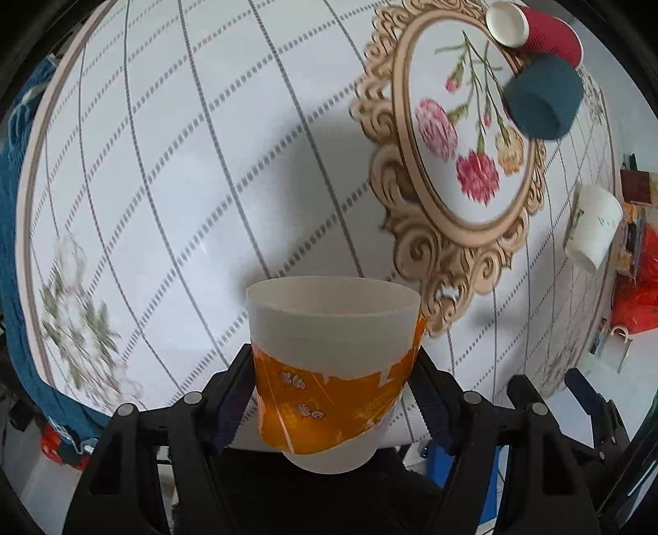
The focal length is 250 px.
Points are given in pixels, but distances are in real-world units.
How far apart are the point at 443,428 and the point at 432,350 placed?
0.583 feet

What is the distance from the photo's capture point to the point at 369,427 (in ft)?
0.286

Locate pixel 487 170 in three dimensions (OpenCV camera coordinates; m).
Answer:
(0.152, -0.105, 0.193)

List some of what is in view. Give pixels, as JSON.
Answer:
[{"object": "red cup", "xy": [547, 35]}, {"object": "orange patterned band", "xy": [333, 411]}]

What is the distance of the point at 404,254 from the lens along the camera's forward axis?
0.199 m

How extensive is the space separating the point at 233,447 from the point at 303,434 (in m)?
0.218

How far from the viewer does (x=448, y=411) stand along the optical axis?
0.066 metres

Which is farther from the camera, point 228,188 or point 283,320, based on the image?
point 228,188

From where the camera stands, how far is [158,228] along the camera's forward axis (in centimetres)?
15.9

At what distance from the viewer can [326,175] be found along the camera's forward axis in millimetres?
173

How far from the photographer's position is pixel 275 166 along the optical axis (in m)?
0.164

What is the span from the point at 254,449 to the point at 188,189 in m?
0.268

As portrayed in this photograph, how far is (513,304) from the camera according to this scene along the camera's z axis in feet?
0.786

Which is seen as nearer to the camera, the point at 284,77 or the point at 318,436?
the point at 318,436

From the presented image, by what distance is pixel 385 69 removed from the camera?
6.08 inches

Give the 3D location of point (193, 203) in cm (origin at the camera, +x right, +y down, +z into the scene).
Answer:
(-10.2, -5.6, 16.0)

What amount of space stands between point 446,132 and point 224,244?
0.679ft

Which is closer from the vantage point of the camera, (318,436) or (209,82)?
(318,436)
